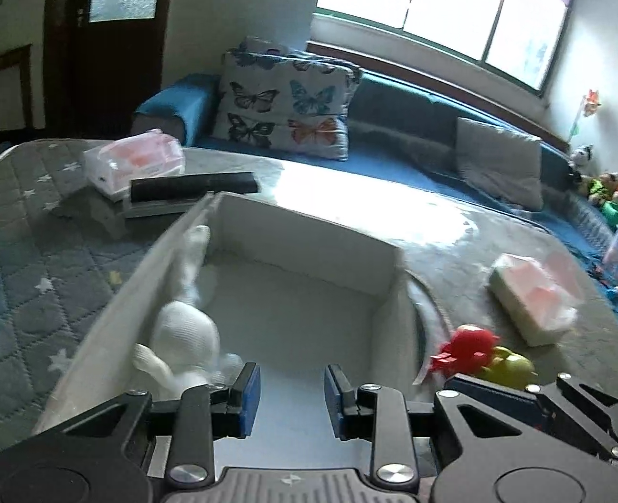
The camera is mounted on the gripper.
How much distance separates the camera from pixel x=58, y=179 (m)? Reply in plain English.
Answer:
Somewhere near 0.42m.
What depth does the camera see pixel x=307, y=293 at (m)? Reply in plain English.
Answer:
That's 0.35m.
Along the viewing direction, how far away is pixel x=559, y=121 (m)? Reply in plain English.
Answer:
I'd estimate 2.22m.
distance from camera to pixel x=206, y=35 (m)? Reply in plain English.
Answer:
The camera is 1.59m from pixel x=206, y=35.
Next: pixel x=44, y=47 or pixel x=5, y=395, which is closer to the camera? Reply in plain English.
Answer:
The nearer one is pixel x=5, y=395.
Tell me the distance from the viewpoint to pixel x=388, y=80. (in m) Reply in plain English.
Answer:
1.76m.
